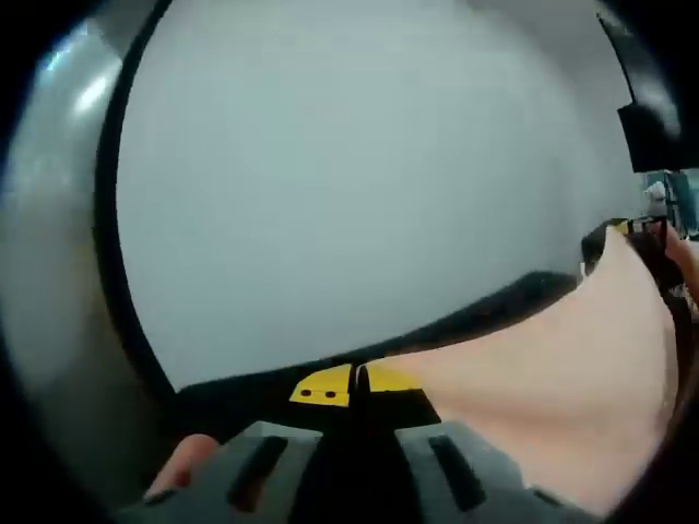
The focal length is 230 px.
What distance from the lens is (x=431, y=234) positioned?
0.540 m

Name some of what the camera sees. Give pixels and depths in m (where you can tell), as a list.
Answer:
- pink towel [557,371]
- pale wall [350,164]: 0.467 m

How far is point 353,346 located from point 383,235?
10.43 inches

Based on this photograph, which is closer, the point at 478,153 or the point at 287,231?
the point at 287,231

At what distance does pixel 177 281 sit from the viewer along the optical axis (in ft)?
1.246

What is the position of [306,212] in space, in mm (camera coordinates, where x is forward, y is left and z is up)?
(452, 97, 103)

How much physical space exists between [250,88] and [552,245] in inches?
46.92

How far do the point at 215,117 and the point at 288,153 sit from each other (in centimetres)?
20.4

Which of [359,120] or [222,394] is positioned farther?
[359,120]

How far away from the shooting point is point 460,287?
586 millimetres

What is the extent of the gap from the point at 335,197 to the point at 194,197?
0.301 metres

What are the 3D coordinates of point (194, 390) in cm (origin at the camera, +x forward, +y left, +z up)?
(37.8, 36.9, -29.3)

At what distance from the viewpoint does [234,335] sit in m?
0.431

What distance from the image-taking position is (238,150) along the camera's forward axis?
1.293 feet

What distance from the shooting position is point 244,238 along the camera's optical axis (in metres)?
0.419

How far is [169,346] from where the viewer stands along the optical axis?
37.9 centimetres

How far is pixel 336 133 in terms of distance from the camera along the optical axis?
1.481 ft
